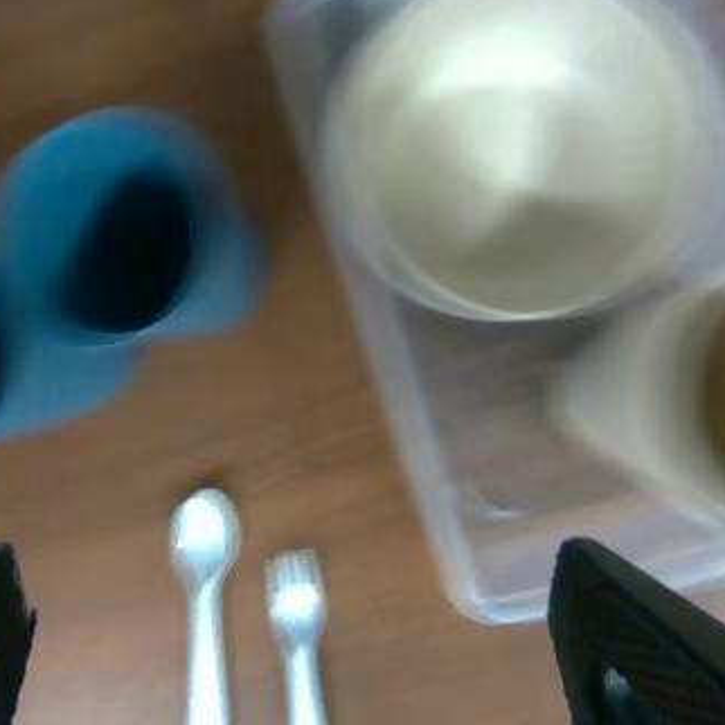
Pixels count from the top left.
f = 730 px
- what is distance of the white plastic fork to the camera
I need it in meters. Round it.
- Looking through the camera, the white plastic fork is about 0.43 m away.
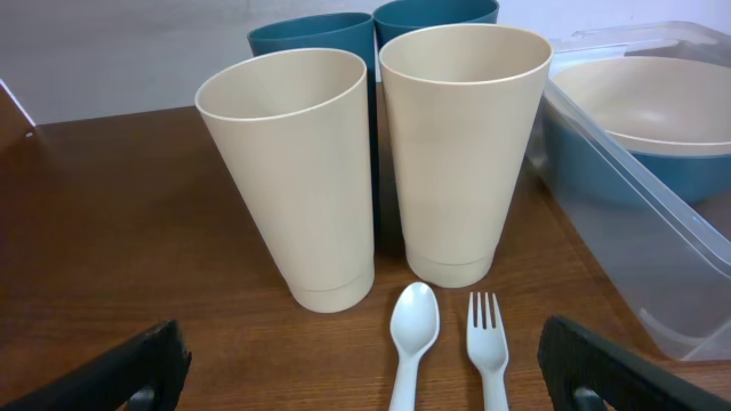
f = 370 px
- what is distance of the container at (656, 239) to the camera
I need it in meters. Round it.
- Looking through the camera, the container at (656, 239) is about 0.21 m away.
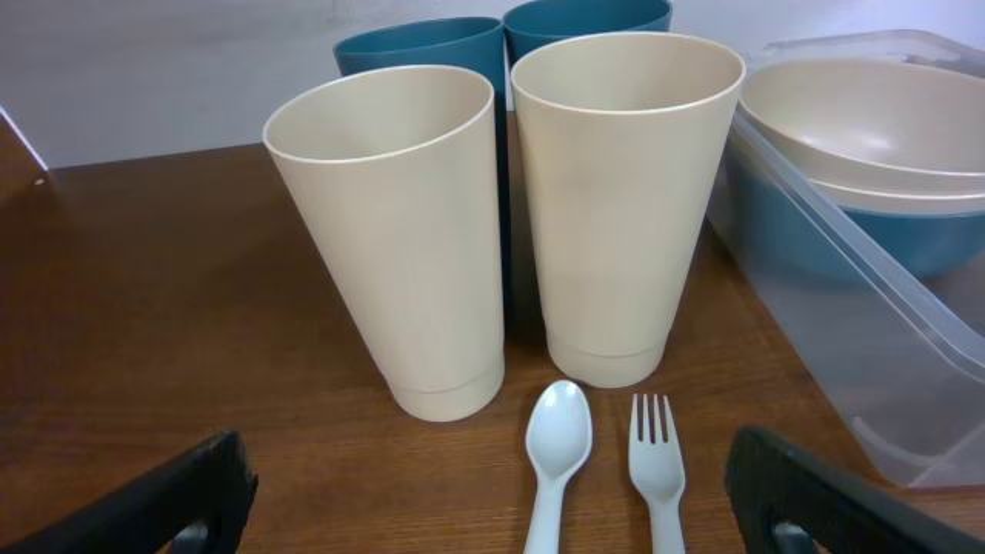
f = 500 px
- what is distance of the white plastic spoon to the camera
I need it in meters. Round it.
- Looking through the camera, the white plastic spoon is about 0.26 m away.
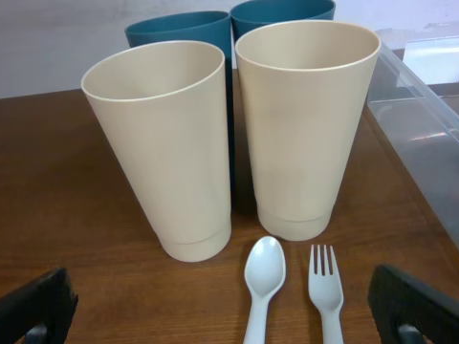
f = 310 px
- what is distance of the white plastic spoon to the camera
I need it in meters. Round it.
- Looking through the camera, the white plastic spoon is about 0.26 m away.
